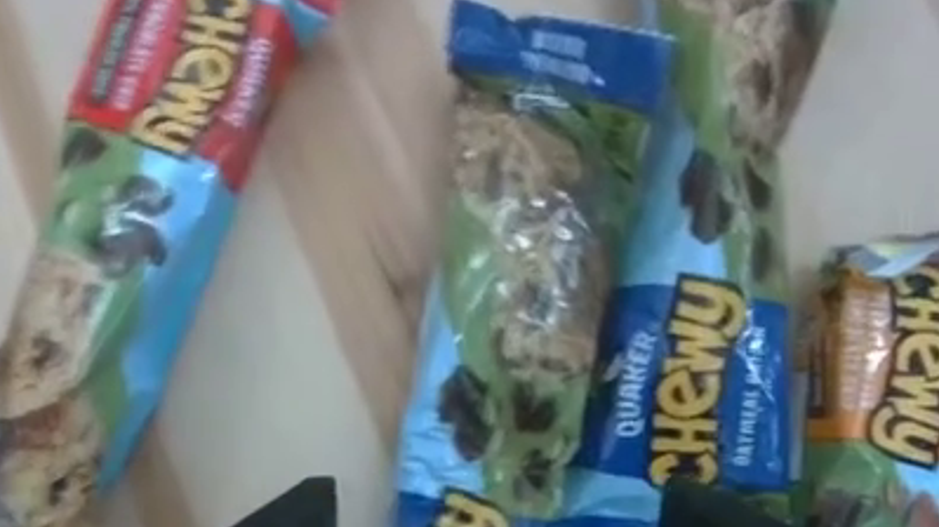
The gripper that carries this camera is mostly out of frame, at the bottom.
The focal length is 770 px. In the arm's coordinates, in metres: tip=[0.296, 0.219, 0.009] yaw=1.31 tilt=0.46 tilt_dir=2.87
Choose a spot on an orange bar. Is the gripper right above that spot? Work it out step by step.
Orange bar: pixel (909, 396)
Going straight down, the gripper lands at: (497, 504)
Error right in the picture ≈ 0.067 m
Error up in the picture ≈ 0.017 m
Picture right, in the arm's axes = (cos(yaw), sin(yaw)) = (cos(1.31), sin(1.31)) = (0.258, 0.966)
Picture up, in the arm's axes = (-sin(yaw), cos(yaw)) = (-0.966, 0.258)
Move = error right × picture right + error up × picture up = 0.067 × (0.258, 0.966) + 0.017 × (-0.966, 0.258) = (0.001, 0.069) m
Goal = tip + move = (0.296, 0.219) + (0.001, 0.069) = (0.297, 0.288) m
Length of the move = √(0.001² + 0.069²) = 0.069 m
Lined up (within 0.02 m)? 0.069 ≥ 0.02, so no
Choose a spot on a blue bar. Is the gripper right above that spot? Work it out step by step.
Blue bar: pixel (511, 372)
Going straight down, the gripper lands at: (497, 504)
Error right in the picture ≈ 0.002 m
Error up in the picture ≈ 0.020 m
Picture right, in the arm's axes = (cos(yaw), sin(yaw)) = (cos(1.31), sin(1.31)) = (0.258, 0.966)
Picture up, in the arm's axes = (-sin(yaw), cos(yaw)) = (-0.966, 0.258)
Move = error right × picture right + error up × picture up = 0.002 × (0.258, 0.966) + 0.020 × (-0.966, 0.258) = (-0.019, 0.007) m
Goal = tip + move = (0.296, 0.219) + (-0.019, 0.007) = (0.277, 0.226) m
Length of the move = √((-0.019)² + 0.007²) = 0.02025 m
Lined up (within 0.02 m)? 0.02025 ≥ 0.02, so no
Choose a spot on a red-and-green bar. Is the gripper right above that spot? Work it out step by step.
Red-and-green bar: pixel (76, 351)
Going straight down, the gripper lands at: (497, 504)
Error right in the picture ≈ -0.064 m
Error up in the picture ≈ 0.023 m
Picture right, in the arm's axes = (cos(yaw), sin(yaw)) = (cos(1.31), sin(1.31)) = (0.258, 0.966)
Picture up, in the arm's axes = (-sin(yaw), cos(yaw)) = (-0.966, 0.258)
Move = error right × picture right + error up × picture up = -0.064 × (0.258, 0.966) + 0.023 × (-0.966, 0.258) = (-0.039, -0.056) m
Goal = tip + move = (0.296, 0.219) + (-0.039, -0.056) = (0.257, 0.163) m
Length of the move = √((-0.039)² + (-0.056)²) = 0.068 m
Lined up (within 0.02 m)? 0.068 ≥ 0.02, so no
